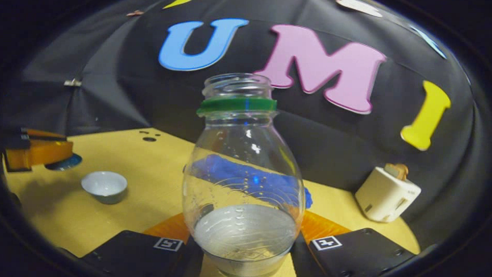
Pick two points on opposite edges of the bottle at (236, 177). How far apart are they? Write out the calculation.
Actual size ≈ 5.9 cm
Edges: (183, 177), (300, 177)
Apparent size = 300 − 183 = 117 px
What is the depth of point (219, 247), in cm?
7.4
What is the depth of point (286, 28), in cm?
41.0
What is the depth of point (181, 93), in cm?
53.1
